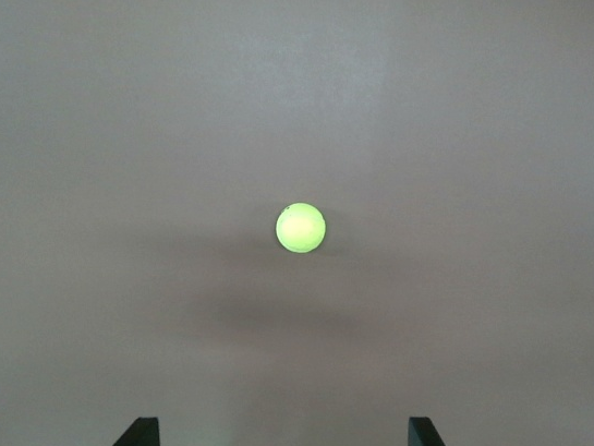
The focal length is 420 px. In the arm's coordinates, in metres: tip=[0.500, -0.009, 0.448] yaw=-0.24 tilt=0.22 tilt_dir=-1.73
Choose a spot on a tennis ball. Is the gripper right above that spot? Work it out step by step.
Tennis ball: at (300, 221)
Spot straight below the gripper: (296, 218)
Offset right in the image: about 0.004 m
Offset up in the image: about -0.004 m
Image right, in the arm's axes = (cos(yaw), sin(yaw)) = (cos(-0.24), sin(-0.24)) = (0.971, -0.238)
Image up, in the arm's axes = (-sin(yaw), cos(yaw)) = (0.238, 0.971)
Move = offset right * image right + offset up * image up = 0.004 * (0.971, -0.238) + (-0.004) * (0.238, 0.971) = (0.003, -0.005) m
Goal = tip + move = (0.500, -0.009) + (0.003, -0.005) = (0.503, -0.014) m
Length of the move = sqrt(0.003^2 + (-0.005)^2) = 0.006 m
Lined up (within 0.02 m)? 0.006 < 0.02, so yes
